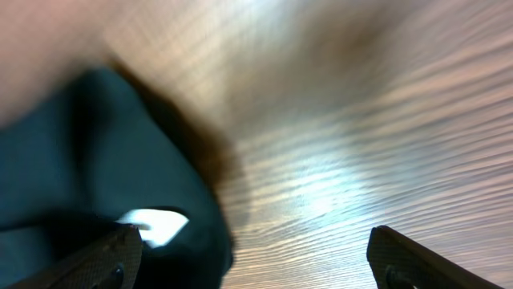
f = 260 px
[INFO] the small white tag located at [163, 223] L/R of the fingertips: left
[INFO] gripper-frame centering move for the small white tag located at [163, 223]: left 7.2 cm, down 7.2 cm
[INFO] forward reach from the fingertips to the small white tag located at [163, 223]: 8.8 cm
